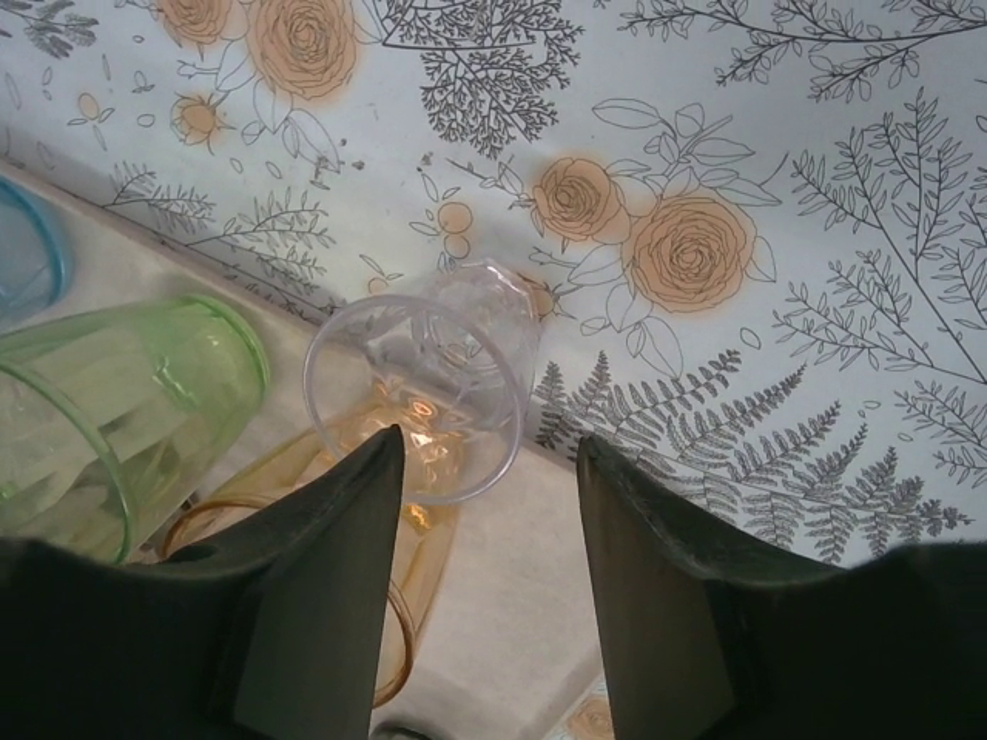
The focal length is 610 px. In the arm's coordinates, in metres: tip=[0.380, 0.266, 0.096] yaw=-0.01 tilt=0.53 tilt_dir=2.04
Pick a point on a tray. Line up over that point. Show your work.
Tray: at (509, 659)
Spot straight below the gripper: (552, 335)
Gap right in the picture ≈ -0.015 m
Gap up in the picture ≈ -0.169 m
Picture right, in the arm's axes = (cos(yaw), sin(yaw)) = (cos(-0.01), sin(-0.01)) = (1.000, -0.010)
Picture up, in the arm's axes = (-sin(yaw), cos(yaw)) = (0.010, 1.000)
Move = gap right × picture right + gap up × picture up = -0.015 × (1.000, -0.010) + (-0.169) × (0.010, 1.000) = (-0.017, -0.169) m
Goal = tip + move = (0.380, 0.266) + (-0.017, -0.169) = (0.363, 0.097) m
Distance to move = √((-0.017)² + (-0.169)²) = 0.170 m
Already lined up (within 0.02 m)? 0.170 ≥ 0.02, so no
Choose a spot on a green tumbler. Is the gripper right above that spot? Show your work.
Green tumbler: at (125, 400)
Spot straight below the gripper: (552, 335)
Gap right in the picture ≈ -0.116 m
Gap up in the picture ≈ -0.005 m
Picture right, in the arm's axes = (cos(yaw), sin(yaw)) = (cos(-0.01), sin(-0.01)) = (1.000, -0.010)
Picture up, in the arm's axes = (-sin(yaw), cos(yaw)) = (0.010, 1.000)
Move = gap right × picture right + gap up × picture up = -0.116 × (1.000, -0.010) + (-0.005) × (0.010, 1.000) = (-0.116, -0.004) m
Goal = tip + move = (0.380, 0.266) + (-0.116, -0.004) = (0.264, 0.262) m
Distance to move = √((-0.116)² + (-0.004)²) = 0.116 m
Lined up (within 0.02 m)? 0.116 ≥ 0.02, so no
